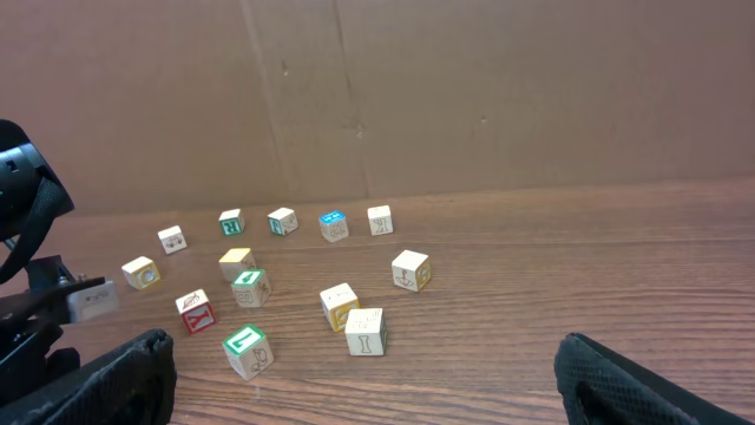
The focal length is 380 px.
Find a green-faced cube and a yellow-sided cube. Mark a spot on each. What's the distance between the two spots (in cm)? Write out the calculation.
Green-faced cube: pixel (250, 287), depth ~ 41.7 cm
Yellow-sided cube: pixel (139, 270), depth ~ 49.3 cm
Difference in the image plane ~ 16.9 cm
Depth difference = 49.3 - 41.7 = 7.6 cm
Total distance = sqrt(difference in the image plane**2 + depth difference**2) = sqrt(16.9**2 + 7.6**2) = 18.5 cm
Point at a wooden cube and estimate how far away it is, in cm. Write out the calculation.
Pixel: (248, 344)
Opposite edges: (230, 364), (267, 338)
Apparent size = sqrt((267 - 230)**2 + (364 - 338)**2) = 45 px
Physical size ~ 3.8 cm
Depth = focal length * physical size / apparent size = 380 * 3.8 / 45 = 32.1 cm
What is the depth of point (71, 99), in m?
0.72
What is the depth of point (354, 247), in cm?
51.6
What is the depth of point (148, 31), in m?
0.62
